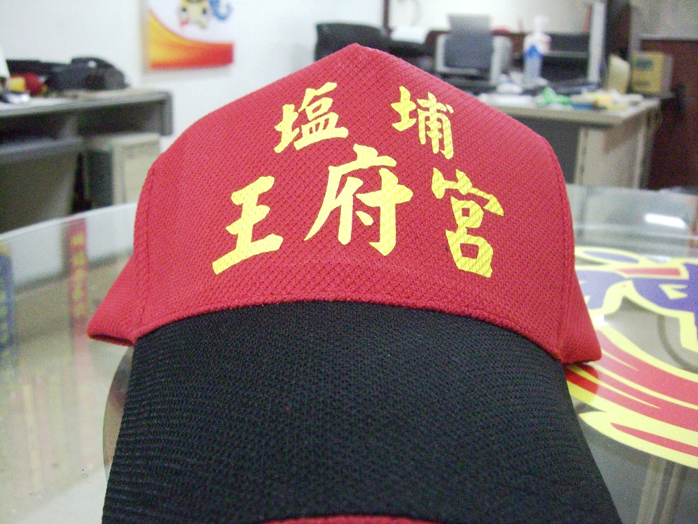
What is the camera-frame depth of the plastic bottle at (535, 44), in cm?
332.7
